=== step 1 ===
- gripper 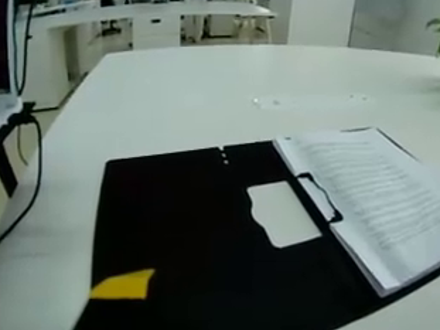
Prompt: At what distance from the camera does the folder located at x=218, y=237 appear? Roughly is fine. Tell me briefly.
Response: The camera is 32 centimeters from the folder located at x=218, y=237.

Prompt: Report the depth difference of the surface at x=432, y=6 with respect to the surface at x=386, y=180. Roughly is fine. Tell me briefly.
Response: The gap is 173 centimeters.

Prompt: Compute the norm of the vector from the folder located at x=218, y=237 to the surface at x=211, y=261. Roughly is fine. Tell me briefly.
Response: Around 3 centimeters.

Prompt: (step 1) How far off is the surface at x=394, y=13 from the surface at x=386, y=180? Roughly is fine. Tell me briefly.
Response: Around 322 centimeters, point to point.

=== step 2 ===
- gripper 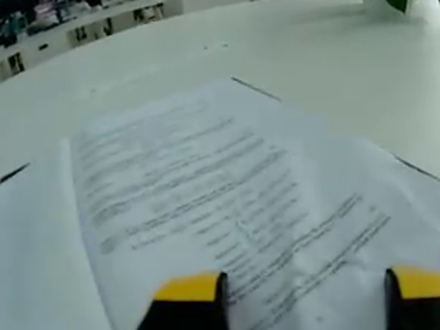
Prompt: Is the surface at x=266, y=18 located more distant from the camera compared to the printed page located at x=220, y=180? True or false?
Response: true

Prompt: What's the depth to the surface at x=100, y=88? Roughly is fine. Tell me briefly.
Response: Somewhere near 42 centimeters.

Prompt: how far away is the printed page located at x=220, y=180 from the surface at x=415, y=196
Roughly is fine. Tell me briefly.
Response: Looks like 12 centimeters.

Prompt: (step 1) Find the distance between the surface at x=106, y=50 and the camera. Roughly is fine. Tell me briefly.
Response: Roughly 415 centimeters.

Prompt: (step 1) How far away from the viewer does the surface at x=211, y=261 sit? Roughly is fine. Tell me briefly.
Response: About 30 centimeters from the camera.

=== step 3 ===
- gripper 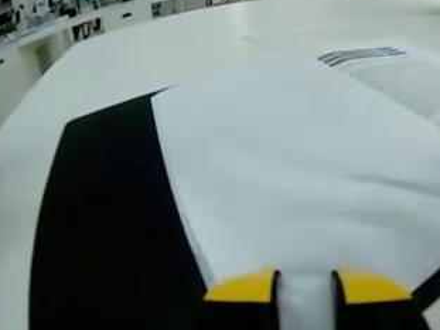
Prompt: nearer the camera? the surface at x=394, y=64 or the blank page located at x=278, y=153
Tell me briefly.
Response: The blank page located at x=278, y=153, it seems.

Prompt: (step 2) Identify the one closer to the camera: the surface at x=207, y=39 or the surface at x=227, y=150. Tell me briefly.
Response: The surface at x=227, y=150 is closer to the camera.

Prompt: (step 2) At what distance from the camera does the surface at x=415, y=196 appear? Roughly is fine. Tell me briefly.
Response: Close to 14 centimeters.

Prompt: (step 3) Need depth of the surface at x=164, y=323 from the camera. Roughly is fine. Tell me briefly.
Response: Roughly 12 centimeters from the viewpoint.

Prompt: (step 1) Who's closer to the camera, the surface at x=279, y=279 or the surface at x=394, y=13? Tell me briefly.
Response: The surface at x=279, y=279, it seems.

